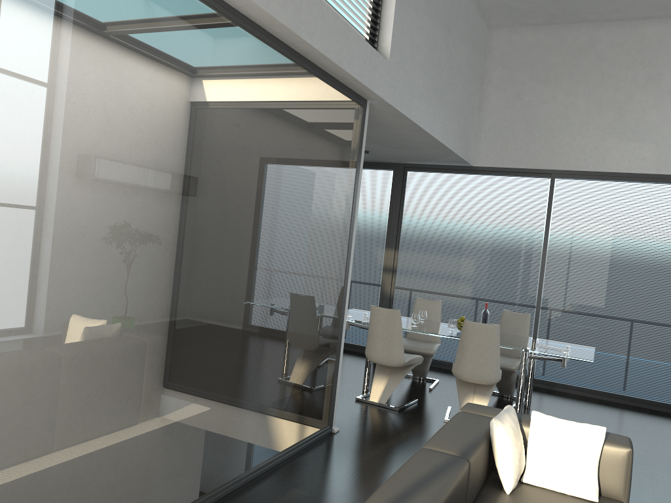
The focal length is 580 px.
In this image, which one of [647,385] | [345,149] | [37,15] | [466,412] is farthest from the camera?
[647,385]

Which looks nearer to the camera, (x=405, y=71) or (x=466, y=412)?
(x=466, y=412)

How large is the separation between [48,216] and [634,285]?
6.51m

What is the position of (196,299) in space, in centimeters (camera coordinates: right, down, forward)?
(-71, 25, 299)

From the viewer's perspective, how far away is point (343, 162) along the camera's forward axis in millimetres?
4397

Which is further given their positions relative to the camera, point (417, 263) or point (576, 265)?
point (417, 263)

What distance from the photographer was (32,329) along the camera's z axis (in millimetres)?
2140

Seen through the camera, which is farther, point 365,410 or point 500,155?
point 500,155

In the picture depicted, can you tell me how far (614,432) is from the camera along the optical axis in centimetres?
557

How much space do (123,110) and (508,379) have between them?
5109mm

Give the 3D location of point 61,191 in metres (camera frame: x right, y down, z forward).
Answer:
(-1.03, -0.23, 2.19)

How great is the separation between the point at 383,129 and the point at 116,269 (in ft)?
12.5

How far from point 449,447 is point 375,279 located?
217 inches

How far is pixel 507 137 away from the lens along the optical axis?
7.43 meters

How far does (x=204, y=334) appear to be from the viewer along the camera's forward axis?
308cm

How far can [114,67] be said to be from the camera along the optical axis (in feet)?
7.72

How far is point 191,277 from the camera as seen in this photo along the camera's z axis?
293cm

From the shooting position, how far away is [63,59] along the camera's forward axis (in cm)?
214

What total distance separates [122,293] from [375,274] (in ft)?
19.2

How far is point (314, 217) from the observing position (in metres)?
4.07

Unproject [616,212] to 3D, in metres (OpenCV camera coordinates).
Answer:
(3.32, -0.46, 6.88)

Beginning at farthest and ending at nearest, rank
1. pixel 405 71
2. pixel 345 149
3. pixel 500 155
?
pixel 500 155 > pixel 405 71 > pixel 345 149

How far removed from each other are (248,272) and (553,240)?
4.96m
